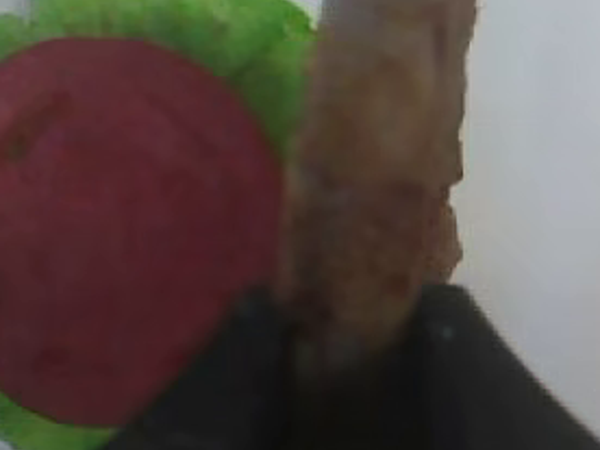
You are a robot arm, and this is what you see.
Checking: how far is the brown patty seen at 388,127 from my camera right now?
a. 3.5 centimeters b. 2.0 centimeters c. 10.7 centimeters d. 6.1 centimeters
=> c
